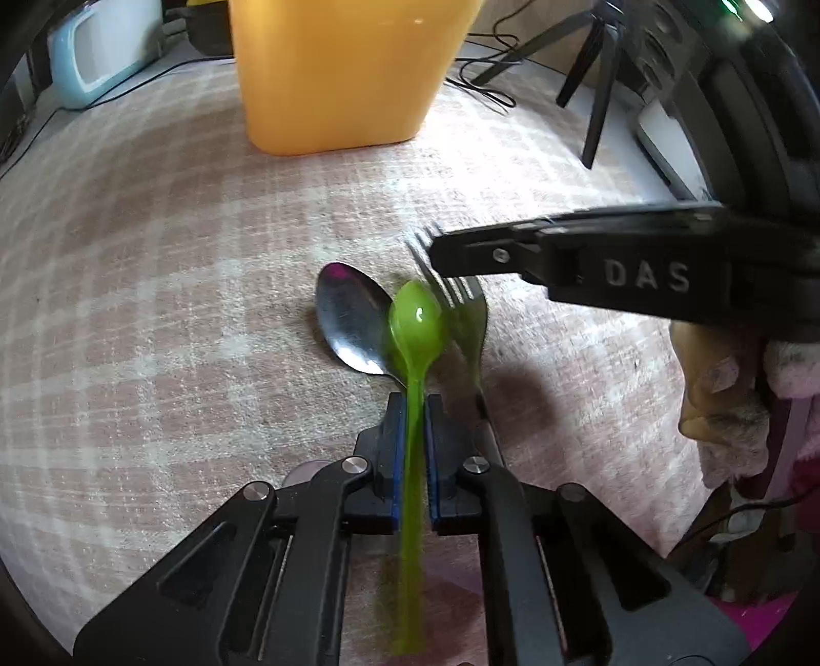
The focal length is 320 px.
> What does the metal spoon located at x=351, y=304 measure lengthwise? Answer in inches.
about 1.8 inches
> Planning a pinch grasp on the metal spoon located at x=351, y=304: how wide is it? Answer in inches.
about 1.1 inches
> If you measured straight from the metal fork located at x=459, y=297 to the green plastic spoon located at x=419, y=331 with a ruler, what would you get? Answer in inches.
about 1.3 inches
> Give the 3D distance separating the metal spoon located at x=351, y=304 and the yellow container located at x=331, y=75. Answer in inches.
about 4.6 inches
